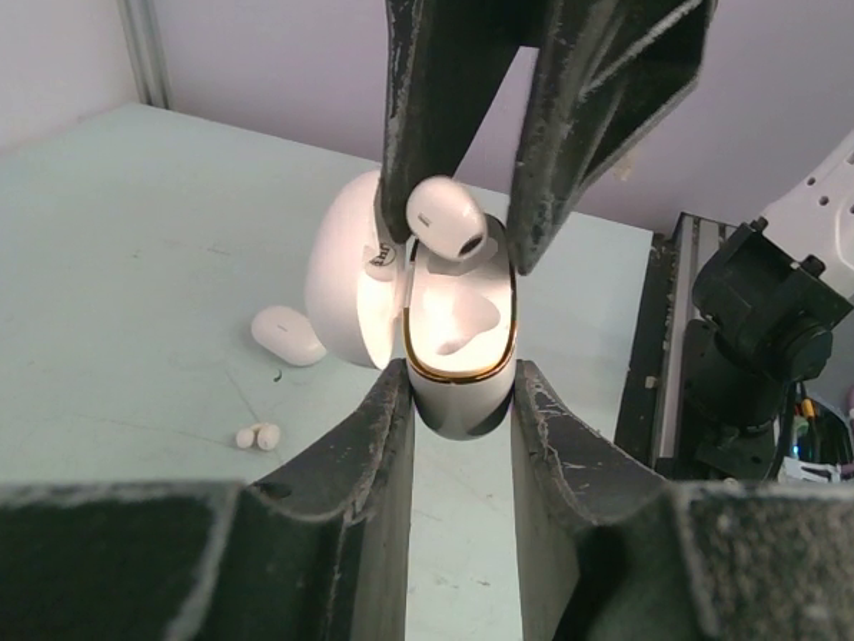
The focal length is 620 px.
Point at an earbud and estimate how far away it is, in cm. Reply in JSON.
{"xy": [447, 222], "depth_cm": 12.8}
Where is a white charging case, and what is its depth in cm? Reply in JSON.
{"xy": [375, 286], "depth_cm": 11.7}
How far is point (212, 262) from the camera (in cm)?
56.4
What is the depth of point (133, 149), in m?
0.716
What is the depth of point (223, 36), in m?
0.778
